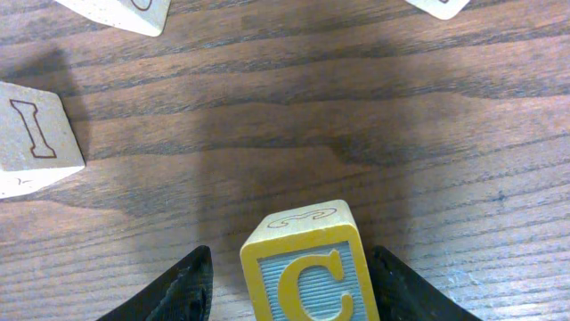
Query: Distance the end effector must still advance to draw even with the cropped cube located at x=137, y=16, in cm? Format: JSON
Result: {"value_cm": 2.8}
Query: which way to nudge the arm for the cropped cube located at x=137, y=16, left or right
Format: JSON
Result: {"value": "left"}
